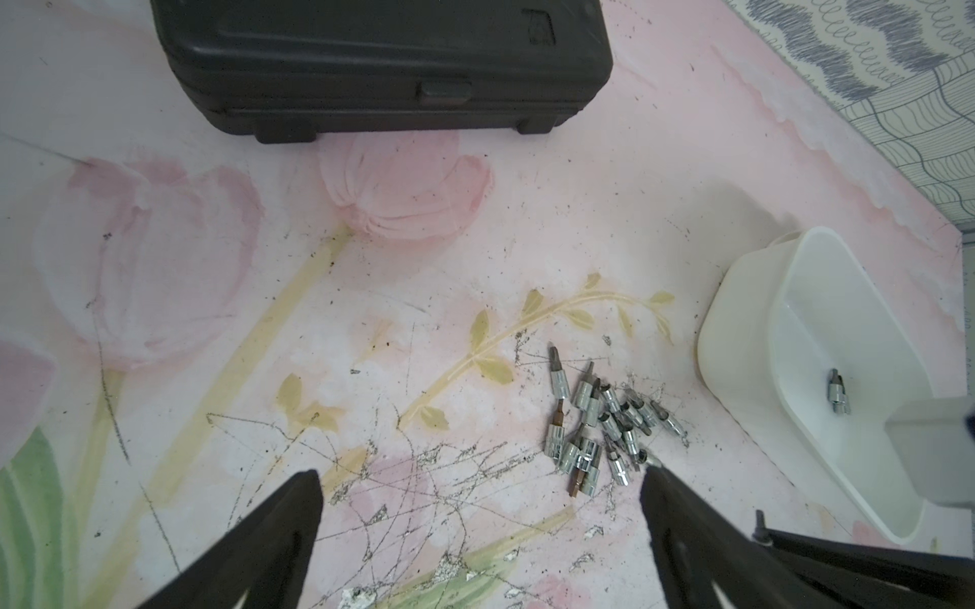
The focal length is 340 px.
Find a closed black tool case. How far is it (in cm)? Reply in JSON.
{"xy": [369, 57], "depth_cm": 15.4}
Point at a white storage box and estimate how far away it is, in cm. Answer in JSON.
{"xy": [739, 326], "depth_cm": 26.4}
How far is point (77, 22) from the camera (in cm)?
16.5
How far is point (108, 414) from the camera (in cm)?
15.5
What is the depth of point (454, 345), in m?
0.220
